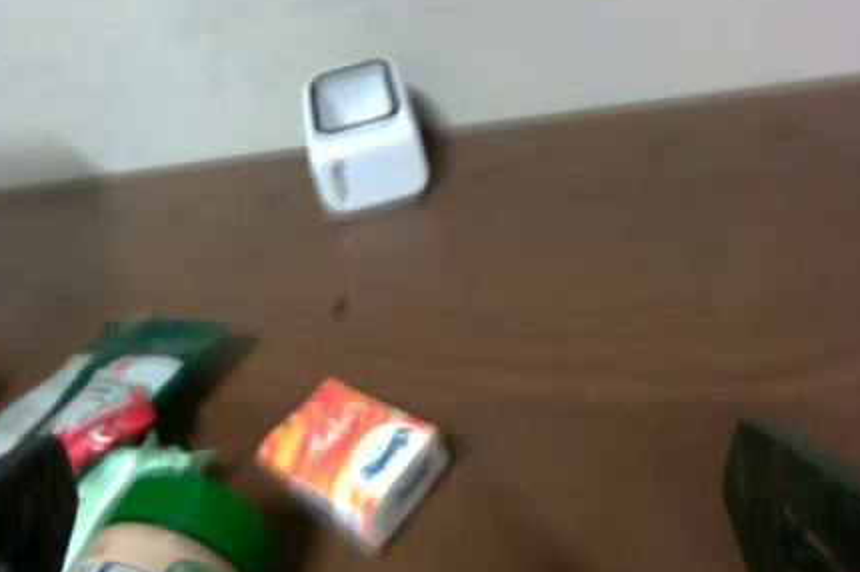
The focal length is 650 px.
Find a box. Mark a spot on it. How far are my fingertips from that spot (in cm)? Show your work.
Where the fingertips would meet: pixel (384, 485), depth: about 9.5 cm
Box: pixel (355, 453), depth: about 28.3 cm
Forward = object depth - fingertip depth = 28.3 - 9.5 = 18.8 cm
Right of the fingertips: about -1.3 cm
Down from the fingertips: about 5.5 cm
Total distance = sqrt(forward^2 + right^2 + down^2) = sqrt(18.8^2 + (-1.3)^2 + 5.5^2) = 19.6 cm
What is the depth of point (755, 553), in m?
0.088
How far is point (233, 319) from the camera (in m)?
0.448
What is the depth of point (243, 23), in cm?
63.1
